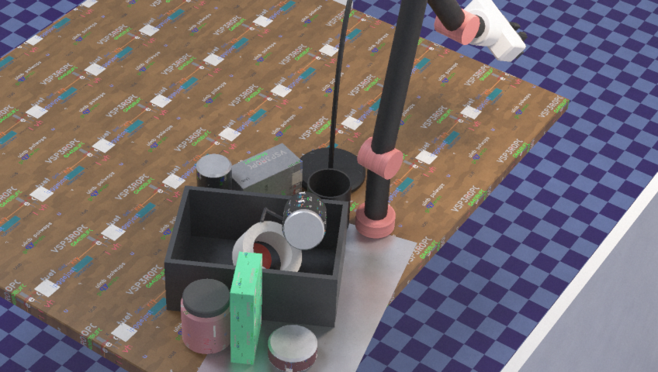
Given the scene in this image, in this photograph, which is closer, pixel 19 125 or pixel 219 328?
pixel 219 328

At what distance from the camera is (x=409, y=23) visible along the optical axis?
241.6 centimetres

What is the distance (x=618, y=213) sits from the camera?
3949mm

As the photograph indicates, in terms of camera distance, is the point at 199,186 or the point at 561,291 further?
the point at 561,291

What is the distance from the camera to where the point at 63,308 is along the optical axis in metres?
2.514

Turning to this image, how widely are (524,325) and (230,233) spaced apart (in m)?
1.220

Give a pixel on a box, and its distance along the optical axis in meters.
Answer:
(269,173), 2.688 meters

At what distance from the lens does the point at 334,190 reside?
2.697 m

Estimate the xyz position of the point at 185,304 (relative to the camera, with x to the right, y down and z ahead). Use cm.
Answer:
(-24.2, 19.9, 239.0)

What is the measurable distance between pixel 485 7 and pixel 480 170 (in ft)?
1.098

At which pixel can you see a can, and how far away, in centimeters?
(292,348), 241.8 centimeters

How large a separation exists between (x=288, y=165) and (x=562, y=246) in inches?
53.25

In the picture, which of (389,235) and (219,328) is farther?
(389,235)

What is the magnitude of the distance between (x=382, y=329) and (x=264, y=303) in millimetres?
1146

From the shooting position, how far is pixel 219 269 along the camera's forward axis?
2.438 m

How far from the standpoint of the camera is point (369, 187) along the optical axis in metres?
2.618

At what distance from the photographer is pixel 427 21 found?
4602mm

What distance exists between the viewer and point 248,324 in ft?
7.761

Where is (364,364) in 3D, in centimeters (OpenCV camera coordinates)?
(8.7, 44.1, 350.1)
